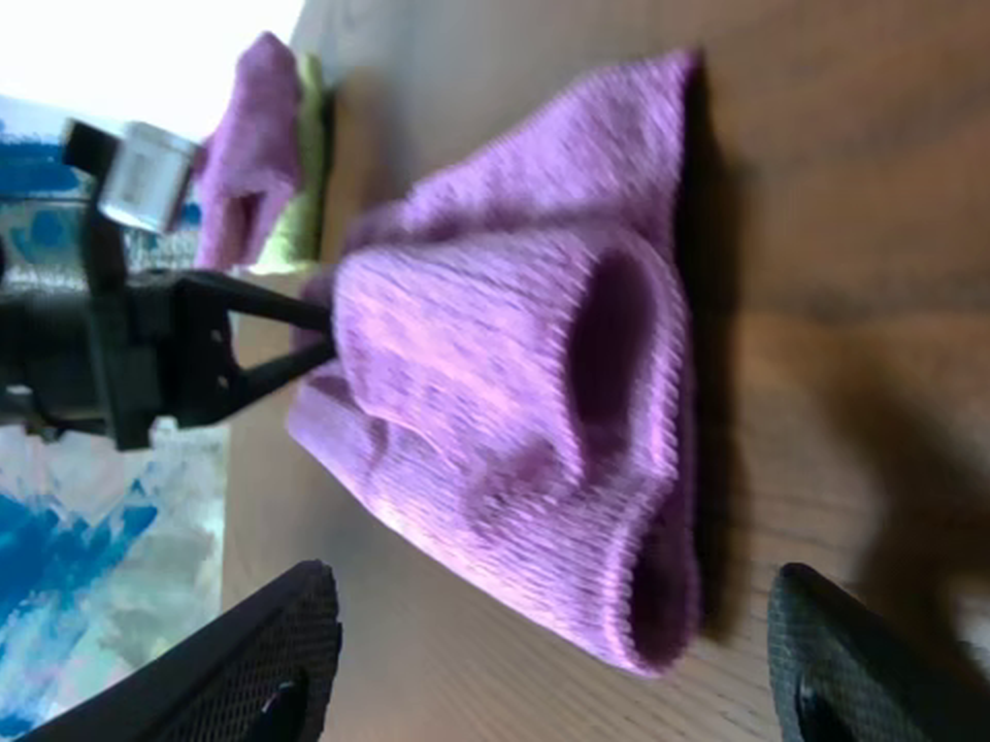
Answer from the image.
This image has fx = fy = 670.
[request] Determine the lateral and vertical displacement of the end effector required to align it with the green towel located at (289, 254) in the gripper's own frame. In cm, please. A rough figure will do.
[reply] The alignment correction needed for the green towel located at (289, 254) in the gripper's frame is 18 centimetres to the left and 5 centimetres down.
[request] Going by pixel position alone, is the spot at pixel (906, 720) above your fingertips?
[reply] No.
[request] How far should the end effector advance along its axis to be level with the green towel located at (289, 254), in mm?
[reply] The approach-axis offset between the TCP and the green towel located at (289, 254) is 368 millimetres.
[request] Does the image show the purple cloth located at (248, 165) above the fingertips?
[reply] Yes.
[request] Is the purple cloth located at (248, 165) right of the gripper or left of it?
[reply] The lateral correction needed for the purple cloth located at (248, 165) is to the left.
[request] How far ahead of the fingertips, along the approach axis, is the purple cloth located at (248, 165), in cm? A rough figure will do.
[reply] Projected onto the approach axis, the distance from the fingertips to the purple cloth located at (248, 165) comes to 36 centimetres.
